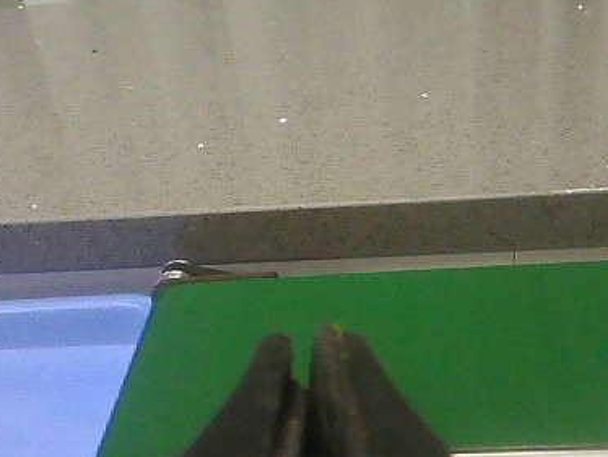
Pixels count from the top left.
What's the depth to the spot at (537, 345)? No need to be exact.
0.42 meters

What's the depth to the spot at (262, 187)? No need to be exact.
0.56 meters

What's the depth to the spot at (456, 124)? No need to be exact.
0.63 meters

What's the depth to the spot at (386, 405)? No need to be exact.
0.09 meters

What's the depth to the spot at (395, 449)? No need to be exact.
0.08 meters

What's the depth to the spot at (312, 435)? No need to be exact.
0.11 meters

